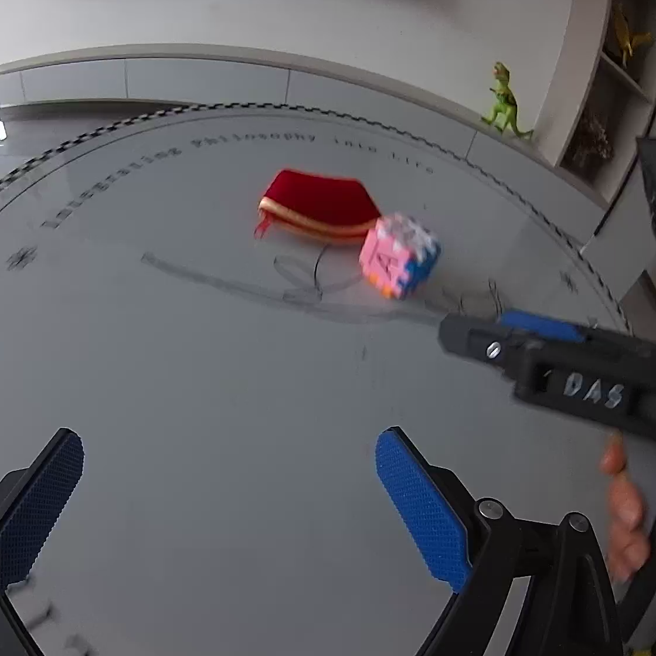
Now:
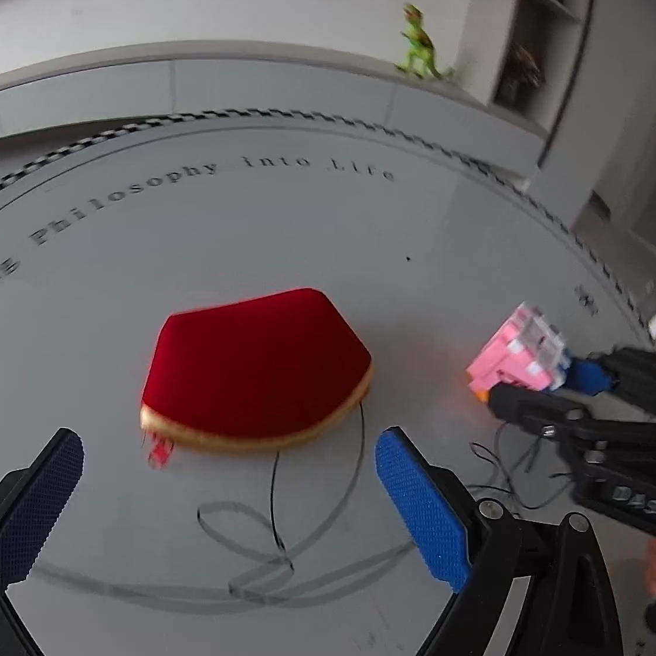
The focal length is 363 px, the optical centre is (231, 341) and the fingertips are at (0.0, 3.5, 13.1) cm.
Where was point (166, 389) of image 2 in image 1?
[280, 193]
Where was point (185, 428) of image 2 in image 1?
[289, 210]
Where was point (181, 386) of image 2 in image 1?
[289, 195]
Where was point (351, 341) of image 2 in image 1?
[376, 207]
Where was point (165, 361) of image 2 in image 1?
[280, 184]
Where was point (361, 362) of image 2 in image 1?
[379, 216]
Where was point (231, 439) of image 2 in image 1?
[314, 221]
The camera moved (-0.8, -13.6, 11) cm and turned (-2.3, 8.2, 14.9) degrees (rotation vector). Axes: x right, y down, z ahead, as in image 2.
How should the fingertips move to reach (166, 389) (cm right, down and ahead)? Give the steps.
In image 1: (280, 193)
Lens distortion: too large to triangulate
Depth by eye ≈ 13.3 cm
Right of the camera = (x − centre x) × depth / focal length = (166 − 231) × 13.3 / 363 = -2.4 cm
Down from the camera = (y − centre y) × depth / focal length = (389 − 341) × 13.3 / 363 = 1.8 cm
From the fingertips = (right, down, depth) − fingertips = (-2.4, 1.8, 13.3) − (0.0, 3.5, 13.1) = (-2.4, -1.7, 0.2) cm
Is that point where the fingertips would close? maybe
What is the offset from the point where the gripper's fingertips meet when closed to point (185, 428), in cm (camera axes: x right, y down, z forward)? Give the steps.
In image 1: (289, 210)
Lens distortion: too large to triangulate
Depth by eye ≈ 12.7 cm
Right of the camera = (x − centre x) × depth / focal length = (185 − 231) × 12.7 / 363 = -1.6 cm
Down from the camera = (y − centre y) × depth / focal length = (428 − 341) × 12.7 / 363 = 3.0 cm
From the fingertips = (right, down, depth) − fingertips = (-1.6, 3.0, 12.7) − (0.0, 3.5, 13.1) = (-1.6, -0.5, -0.4) cm
Is that point where the fingertips would close? yes
